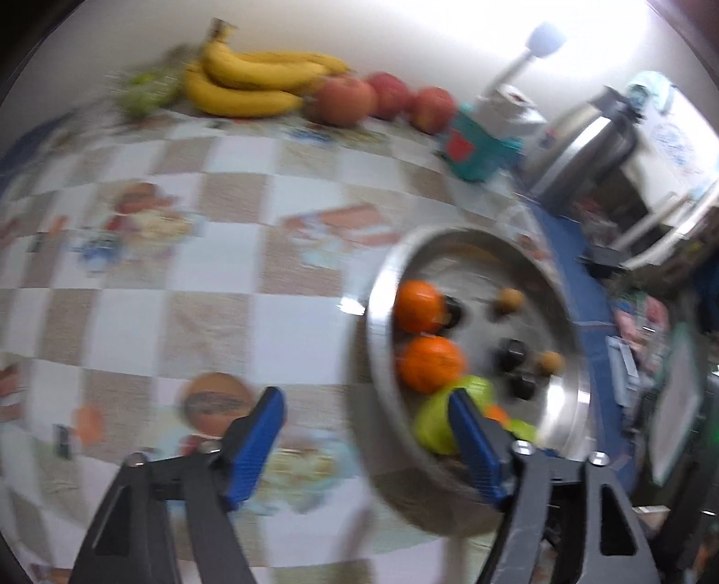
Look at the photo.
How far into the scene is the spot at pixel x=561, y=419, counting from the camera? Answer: 19.7 cm
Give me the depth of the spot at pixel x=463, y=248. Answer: 24.5 cm
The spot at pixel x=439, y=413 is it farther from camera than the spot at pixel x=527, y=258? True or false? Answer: false
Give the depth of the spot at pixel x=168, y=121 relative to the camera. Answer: 24.6 cm
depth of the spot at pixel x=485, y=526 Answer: 14.8 cm
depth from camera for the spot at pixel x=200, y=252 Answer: 18.8 cm
